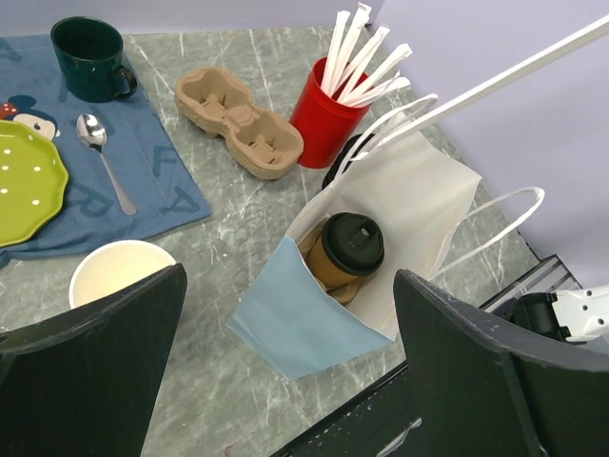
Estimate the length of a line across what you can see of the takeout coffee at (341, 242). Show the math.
Physical size ≈ 8.0 cm
Edges: (332, 216), (355, 277)
Apparent size = sqrt((355 - 332)^2 + (277 - 216)^2) = 65 px
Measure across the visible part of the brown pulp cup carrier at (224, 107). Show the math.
Physical size ≈ 21.8 cm
Edges: (187, 74), (291, 167)
Apparent size = sqrt((291 - 187)^2 + (167 - 74)^2) = 140 px
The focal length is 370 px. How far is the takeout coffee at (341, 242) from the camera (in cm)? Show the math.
Distance from the camera = focal length * physical size / apparent size = 370 * 8.0 / 65 = 45.5 cm
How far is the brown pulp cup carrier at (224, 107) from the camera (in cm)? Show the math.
Distance from the camera = focal length * physical size / apparent size = 370 * 21.8 / 140 = 57.6 cm
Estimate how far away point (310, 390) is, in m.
0.490
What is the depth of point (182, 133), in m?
0.603
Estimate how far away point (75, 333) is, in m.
0.080
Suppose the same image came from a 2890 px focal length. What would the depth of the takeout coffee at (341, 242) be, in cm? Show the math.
Distance from the camera = focal length * physical size / apparent size = 2890 * 8.0 / 65 = 355.7 cm
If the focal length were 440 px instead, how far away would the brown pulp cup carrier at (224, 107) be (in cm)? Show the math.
Distance from the camera = focal length * physical size / apparent size = 440 * 21.8 / 140 = 68.5 cm
